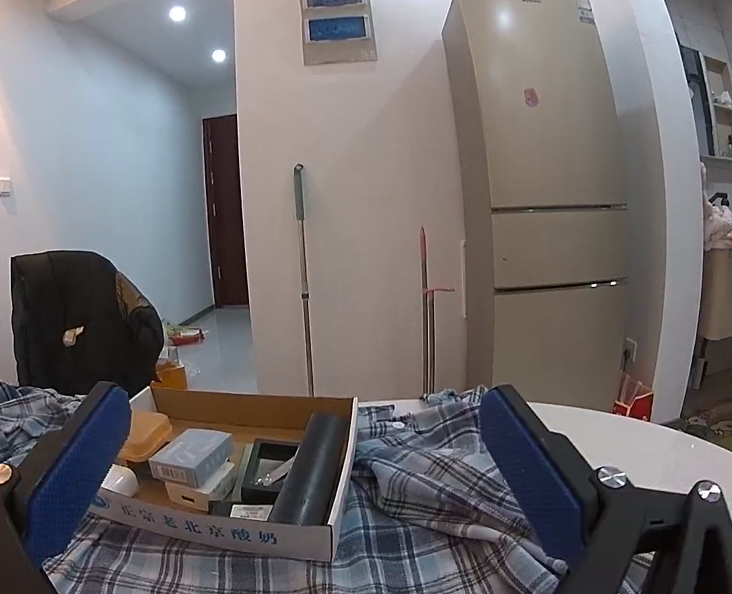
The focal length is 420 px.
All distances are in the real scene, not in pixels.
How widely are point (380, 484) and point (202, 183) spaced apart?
4.62 meters

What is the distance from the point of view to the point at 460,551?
0.824 feet

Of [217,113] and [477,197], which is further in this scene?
[217,113]

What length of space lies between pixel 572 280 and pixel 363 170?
94.6 centimetres

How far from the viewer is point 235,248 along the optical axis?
443.0cm

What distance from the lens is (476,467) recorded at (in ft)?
1.05

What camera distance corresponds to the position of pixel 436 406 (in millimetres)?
431

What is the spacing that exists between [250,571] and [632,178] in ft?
6.05

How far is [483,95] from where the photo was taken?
1.16 m

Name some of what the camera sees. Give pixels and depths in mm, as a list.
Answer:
- shallow cardboard box [209,525]: 242 mm
- grey-blue carton [192,454]: 302 mm
- dark cylinder [312,474]: 299 mm
- dark jacket [80,322]: 1295 mm
- fridge [541,187]: 1208 mm

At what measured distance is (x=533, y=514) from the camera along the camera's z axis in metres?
0.08

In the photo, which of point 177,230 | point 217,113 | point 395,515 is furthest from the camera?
point 217,113

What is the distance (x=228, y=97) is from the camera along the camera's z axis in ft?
13.48

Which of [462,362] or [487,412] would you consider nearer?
[487,412]

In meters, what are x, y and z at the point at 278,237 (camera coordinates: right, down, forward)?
(-0.373, -0.254, 1.747)

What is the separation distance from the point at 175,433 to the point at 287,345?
143.5 centimetres

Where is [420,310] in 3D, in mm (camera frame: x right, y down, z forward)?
(233, 58, 1778)

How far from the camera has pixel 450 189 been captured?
5.554 feet
